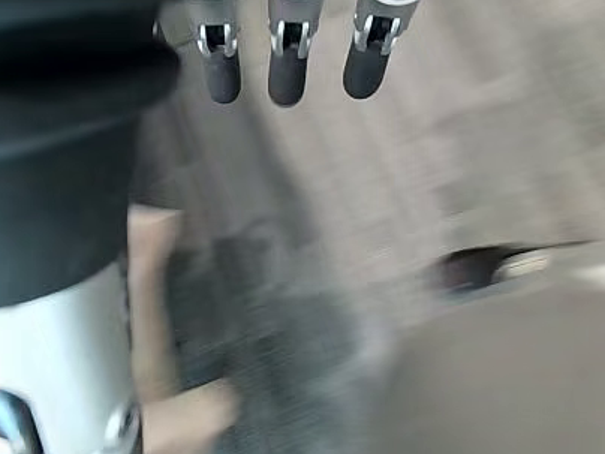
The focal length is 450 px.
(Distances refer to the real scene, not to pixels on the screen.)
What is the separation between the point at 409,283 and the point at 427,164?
0.174 meters

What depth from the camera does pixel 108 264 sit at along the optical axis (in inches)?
2.54

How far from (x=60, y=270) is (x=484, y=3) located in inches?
29.69

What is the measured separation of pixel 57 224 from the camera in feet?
0.180

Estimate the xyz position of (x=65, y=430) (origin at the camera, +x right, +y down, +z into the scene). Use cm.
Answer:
(-3.7, 3.1, 6.8)

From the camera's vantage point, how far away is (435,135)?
2.204 ft

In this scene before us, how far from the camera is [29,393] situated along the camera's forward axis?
63 millimetres

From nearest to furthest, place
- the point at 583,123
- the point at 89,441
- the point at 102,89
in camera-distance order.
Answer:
the point at 102,89, the point at 89,441, the point at 583,123

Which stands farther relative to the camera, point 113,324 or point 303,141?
point 303,141

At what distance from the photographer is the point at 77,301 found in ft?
0.198

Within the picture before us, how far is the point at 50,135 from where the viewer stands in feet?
0.158

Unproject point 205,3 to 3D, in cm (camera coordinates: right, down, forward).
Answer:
(-2.9, -6.8, 13.2)

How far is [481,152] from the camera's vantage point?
0.650m

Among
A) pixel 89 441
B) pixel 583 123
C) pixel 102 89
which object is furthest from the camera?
pixel 583 123

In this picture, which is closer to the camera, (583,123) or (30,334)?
(30,334)

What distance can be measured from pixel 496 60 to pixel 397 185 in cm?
21.9

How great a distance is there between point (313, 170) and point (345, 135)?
0.238 ft

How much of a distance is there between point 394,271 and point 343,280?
0.245 ft

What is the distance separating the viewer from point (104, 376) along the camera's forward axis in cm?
6.8

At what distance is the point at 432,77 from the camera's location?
682 millimetres

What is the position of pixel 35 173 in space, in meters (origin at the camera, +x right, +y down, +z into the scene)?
(-0.032, -0.006, 0.051)

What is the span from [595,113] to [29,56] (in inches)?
27.88

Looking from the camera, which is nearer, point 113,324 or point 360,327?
point 113,324
